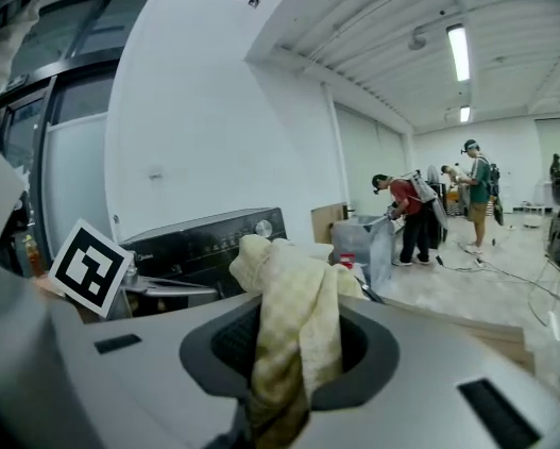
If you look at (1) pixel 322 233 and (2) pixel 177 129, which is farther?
(1) pixel 322 233

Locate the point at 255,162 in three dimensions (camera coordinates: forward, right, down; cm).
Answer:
(139.8, -22.8, -56.6)

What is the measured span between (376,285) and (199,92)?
104.24 inches

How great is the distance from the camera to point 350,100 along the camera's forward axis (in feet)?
7.404

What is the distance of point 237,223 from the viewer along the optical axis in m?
0.537

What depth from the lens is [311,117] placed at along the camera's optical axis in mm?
1732

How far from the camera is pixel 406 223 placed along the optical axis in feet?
6.185

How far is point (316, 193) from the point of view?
180.3cm

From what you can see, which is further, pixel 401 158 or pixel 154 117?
pixel 401 158

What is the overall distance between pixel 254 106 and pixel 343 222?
1.562 m

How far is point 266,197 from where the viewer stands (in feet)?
4.834

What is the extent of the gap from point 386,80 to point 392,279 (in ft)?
10.834

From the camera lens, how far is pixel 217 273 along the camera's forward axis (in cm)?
50.4

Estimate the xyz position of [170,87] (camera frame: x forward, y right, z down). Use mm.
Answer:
(935, -941, -1115)

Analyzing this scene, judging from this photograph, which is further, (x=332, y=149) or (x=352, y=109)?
(x=352, y=109)

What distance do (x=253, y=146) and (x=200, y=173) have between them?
543 millimetres

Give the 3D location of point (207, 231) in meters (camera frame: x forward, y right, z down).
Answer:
(0.487, -0.228, 0.023)

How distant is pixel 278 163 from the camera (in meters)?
1.527

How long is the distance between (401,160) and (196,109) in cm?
527.0

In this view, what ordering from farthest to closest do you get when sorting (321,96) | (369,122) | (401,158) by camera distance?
(401,158) > (369,122) > (321,96)

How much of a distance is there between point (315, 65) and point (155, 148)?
88.09 inches

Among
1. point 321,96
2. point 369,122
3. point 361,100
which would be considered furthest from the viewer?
point 369,122

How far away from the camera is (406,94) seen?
7.130ft
